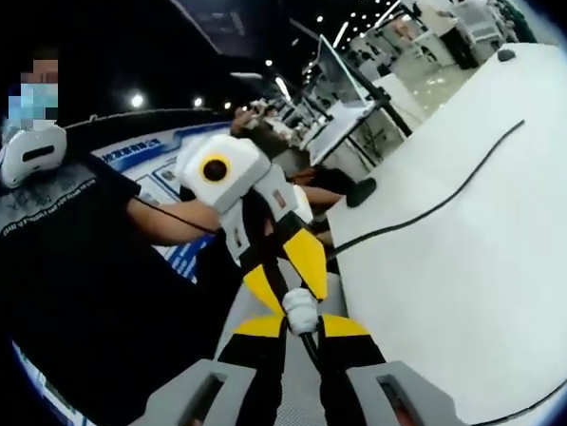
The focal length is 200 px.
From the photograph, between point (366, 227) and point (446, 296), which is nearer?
point (446, 296)

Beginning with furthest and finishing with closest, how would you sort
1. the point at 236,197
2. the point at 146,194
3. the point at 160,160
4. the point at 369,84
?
1. the point at 160,160
2. the point at 146,194
3. the point at 369,84
4. the point at 236,197

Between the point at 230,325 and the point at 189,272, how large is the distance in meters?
1.373

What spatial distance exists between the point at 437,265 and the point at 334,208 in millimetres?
398

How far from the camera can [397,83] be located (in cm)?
138.9

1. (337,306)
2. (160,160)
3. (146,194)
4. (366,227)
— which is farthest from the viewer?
(160,160)

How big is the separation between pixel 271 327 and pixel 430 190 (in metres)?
0.372

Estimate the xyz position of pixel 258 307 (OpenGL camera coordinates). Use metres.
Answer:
(-0.041, -0.151, -0.296)

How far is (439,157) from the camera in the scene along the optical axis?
0.330 metres

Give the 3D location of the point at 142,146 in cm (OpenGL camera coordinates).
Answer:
(-147.3, 69.2, -163.5)

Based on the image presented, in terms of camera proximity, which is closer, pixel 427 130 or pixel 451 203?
pixel 451 203

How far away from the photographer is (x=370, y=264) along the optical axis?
32.6 cm

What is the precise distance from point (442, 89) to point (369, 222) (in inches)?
122.51

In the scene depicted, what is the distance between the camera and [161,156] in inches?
69.79

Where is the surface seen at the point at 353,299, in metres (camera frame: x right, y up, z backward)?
(0.117, -0.145, -0.302)

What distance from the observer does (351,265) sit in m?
0.366

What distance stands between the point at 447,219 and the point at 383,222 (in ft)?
0.479

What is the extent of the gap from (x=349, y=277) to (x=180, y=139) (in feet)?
8.295

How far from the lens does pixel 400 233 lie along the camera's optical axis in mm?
313

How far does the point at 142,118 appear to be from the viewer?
5.905 ft

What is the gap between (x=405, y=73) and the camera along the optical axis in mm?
3168

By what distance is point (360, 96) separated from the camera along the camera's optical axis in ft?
1.488
